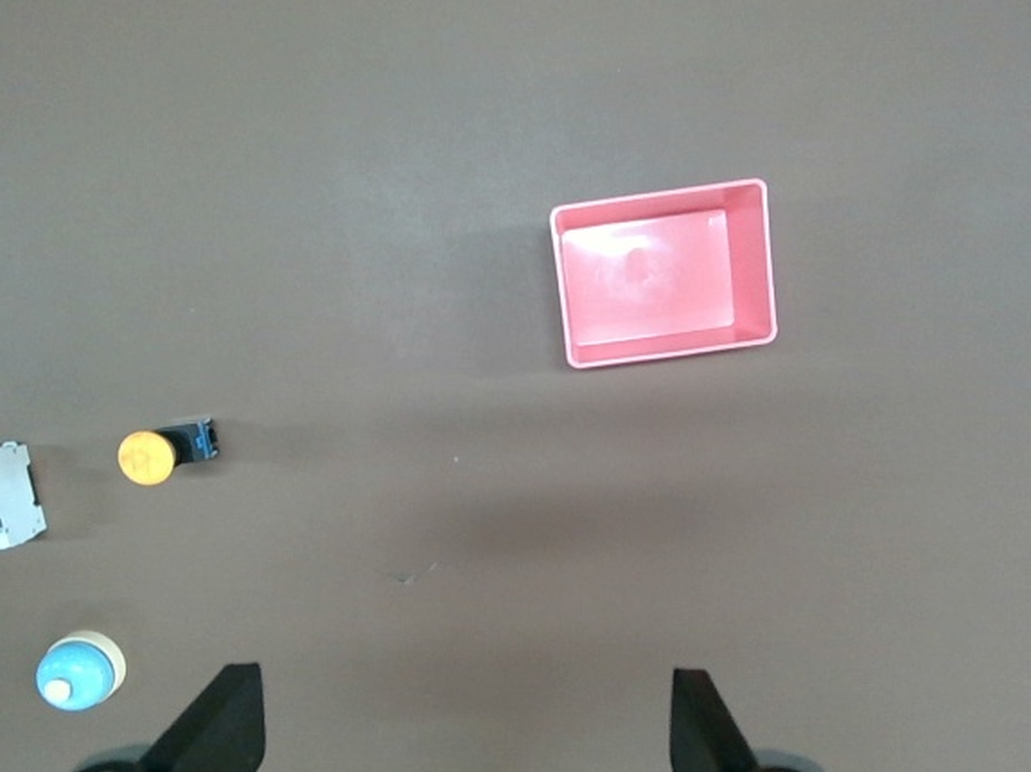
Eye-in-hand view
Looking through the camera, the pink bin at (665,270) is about 53.2 centimeters away.
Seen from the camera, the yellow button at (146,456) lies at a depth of 48.5 centimeters.
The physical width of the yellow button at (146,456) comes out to 3.9 centimeters.
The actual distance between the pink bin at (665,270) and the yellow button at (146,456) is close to 40.2 centimeters.
